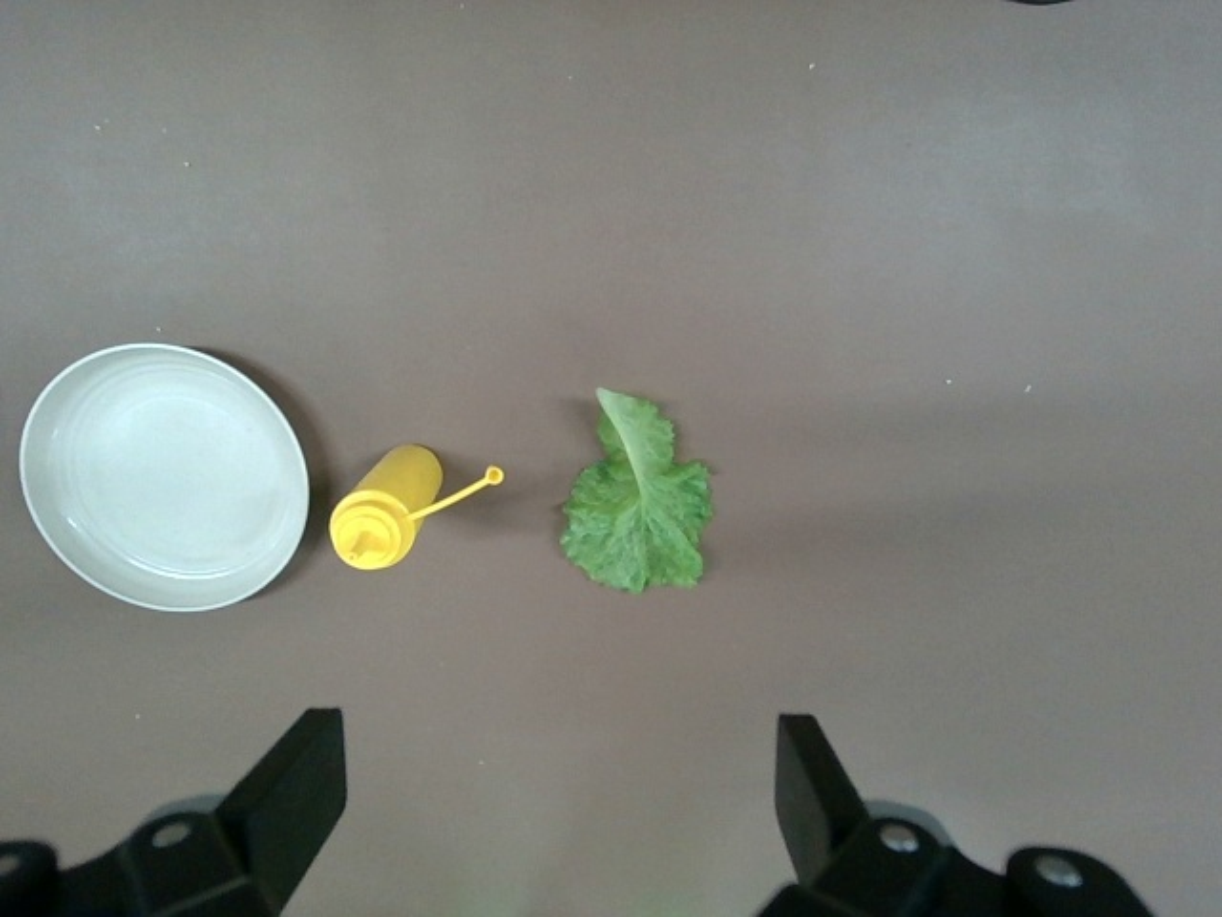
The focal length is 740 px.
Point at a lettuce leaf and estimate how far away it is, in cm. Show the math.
Position in the image: (638, 514)
Edges: (620, 590), (663, 415)
Size in pixels = √((663 − 620)² + (590 − 415)²) = 180 px
True size ≈ 14.1 cm
Depth = focal length × true size / size in pixels = 740 × 14.1 / 180 = 58.0 cm
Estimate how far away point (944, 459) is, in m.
0.578
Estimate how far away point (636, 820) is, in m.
0.639
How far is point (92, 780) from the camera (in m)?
0.600
